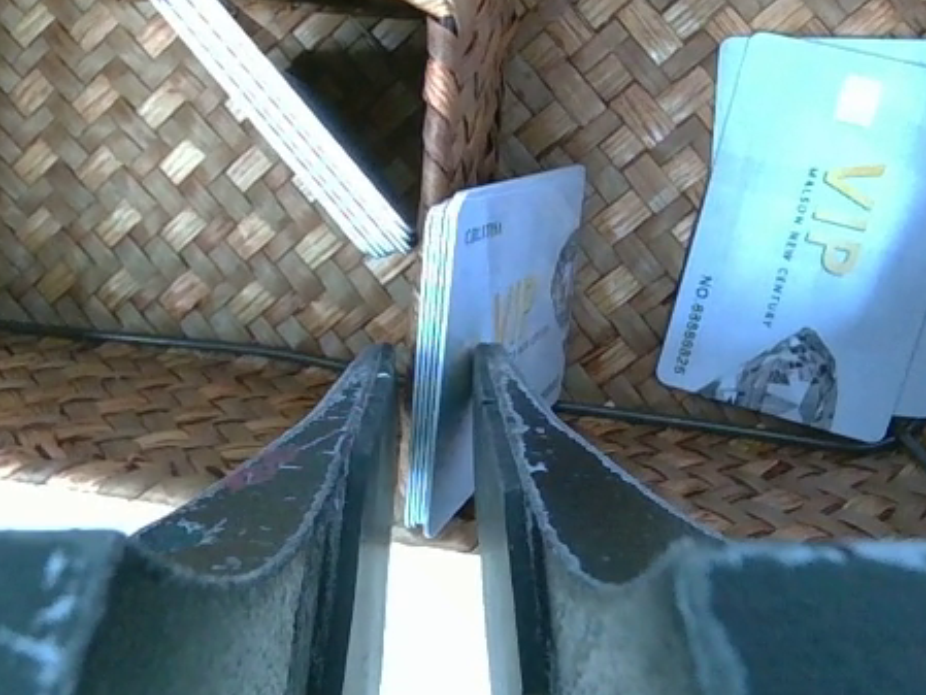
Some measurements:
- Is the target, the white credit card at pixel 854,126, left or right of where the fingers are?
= right
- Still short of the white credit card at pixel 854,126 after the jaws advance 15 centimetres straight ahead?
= nope
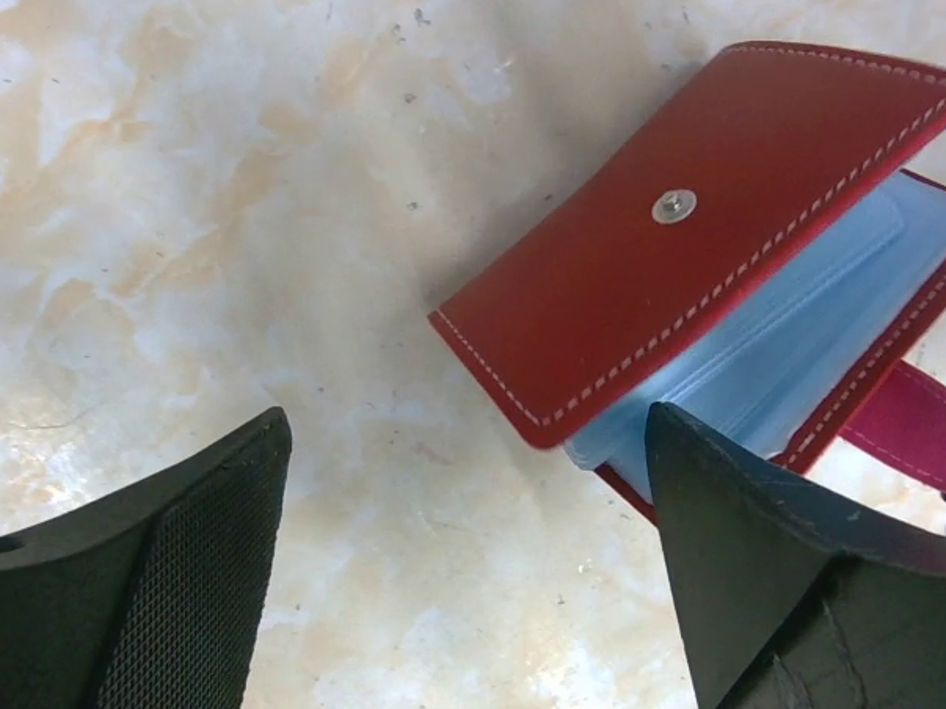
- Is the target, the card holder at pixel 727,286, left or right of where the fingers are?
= right
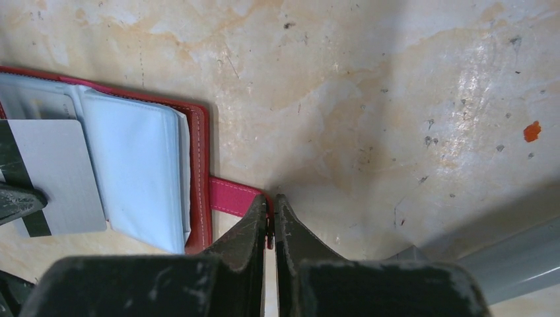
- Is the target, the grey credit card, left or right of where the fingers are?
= left
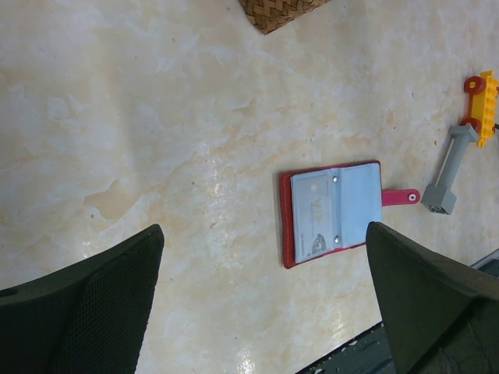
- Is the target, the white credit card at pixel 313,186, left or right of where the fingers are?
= right
